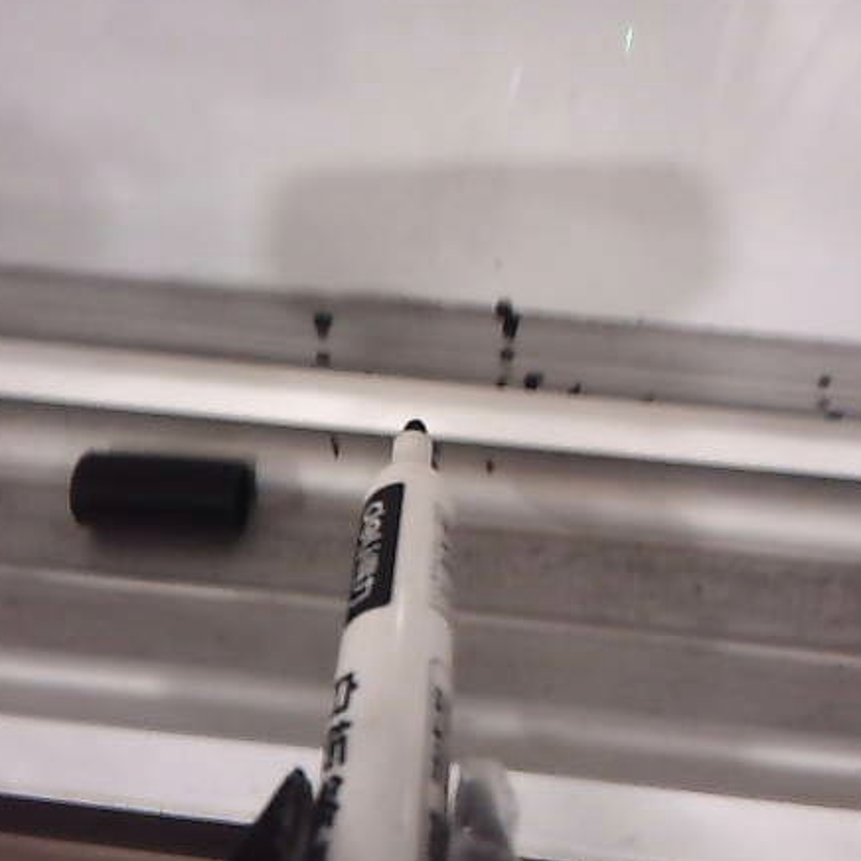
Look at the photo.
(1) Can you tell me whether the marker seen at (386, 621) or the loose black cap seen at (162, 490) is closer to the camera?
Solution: The marker.
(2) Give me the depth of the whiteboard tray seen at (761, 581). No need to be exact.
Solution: About 17 centimetres.
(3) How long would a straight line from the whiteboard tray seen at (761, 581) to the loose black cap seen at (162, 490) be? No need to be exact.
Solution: About 12 centimetres.
